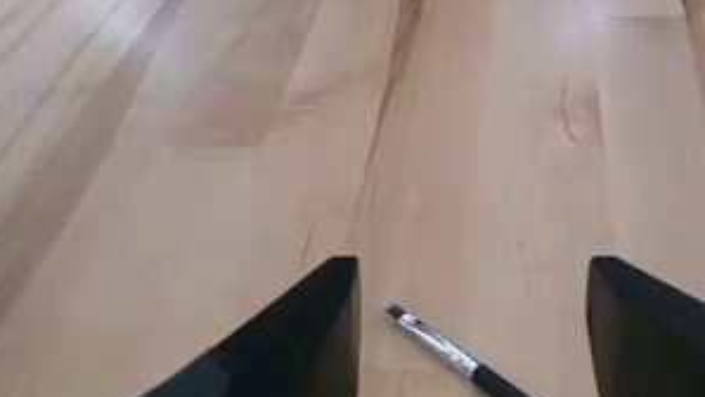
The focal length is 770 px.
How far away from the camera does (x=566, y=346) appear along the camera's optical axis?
232mm

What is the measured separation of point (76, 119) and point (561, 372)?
24.6cm

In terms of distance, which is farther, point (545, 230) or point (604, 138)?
point (604, 138)

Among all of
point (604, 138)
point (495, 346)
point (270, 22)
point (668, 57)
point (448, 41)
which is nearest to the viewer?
point (495, 346)

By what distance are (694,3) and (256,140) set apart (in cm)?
22.7

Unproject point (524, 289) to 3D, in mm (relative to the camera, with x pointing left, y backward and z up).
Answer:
(-57, -250, -30)

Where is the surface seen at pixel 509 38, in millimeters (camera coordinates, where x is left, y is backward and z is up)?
(-76, -363, 77)

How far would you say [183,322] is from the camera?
10.25 inches

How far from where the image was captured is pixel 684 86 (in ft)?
1.05

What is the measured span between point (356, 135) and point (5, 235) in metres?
0.14

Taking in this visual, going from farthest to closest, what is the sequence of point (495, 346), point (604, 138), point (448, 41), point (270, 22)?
point (270, 22), point (448, 41), point (604, 138), point (495, 346)

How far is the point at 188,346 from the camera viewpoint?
0.25 meters

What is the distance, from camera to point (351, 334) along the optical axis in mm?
96

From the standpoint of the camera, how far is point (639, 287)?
0.302 feet

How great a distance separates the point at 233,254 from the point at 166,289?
26 millimetres

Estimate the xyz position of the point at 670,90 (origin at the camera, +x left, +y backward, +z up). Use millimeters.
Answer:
(-137, -317, 46)

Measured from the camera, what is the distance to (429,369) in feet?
0.77

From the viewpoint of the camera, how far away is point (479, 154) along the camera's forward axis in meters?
0.30

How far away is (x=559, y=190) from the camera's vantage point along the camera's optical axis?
0.925 ft

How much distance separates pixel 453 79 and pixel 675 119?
0.320ft

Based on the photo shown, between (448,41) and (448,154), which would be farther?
(448,41)

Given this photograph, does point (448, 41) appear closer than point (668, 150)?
No

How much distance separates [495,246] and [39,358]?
0.508 feet
